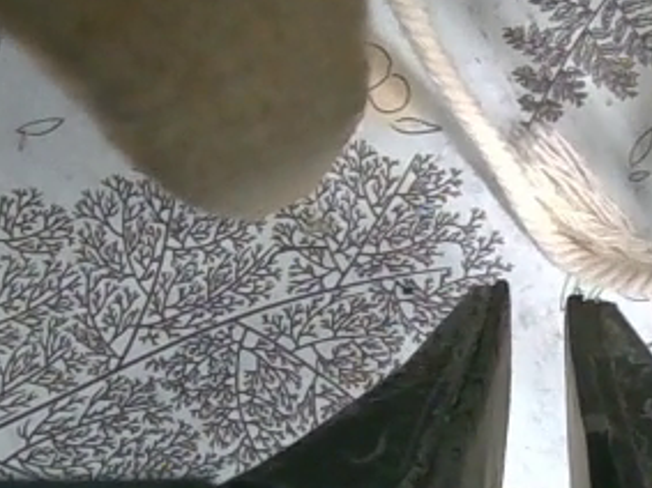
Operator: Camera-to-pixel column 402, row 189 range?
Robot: 199 mm.
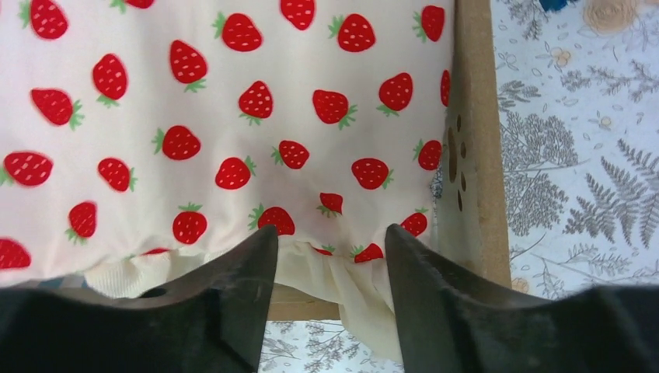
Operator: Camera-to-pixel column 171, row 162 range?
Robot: 150 mm.
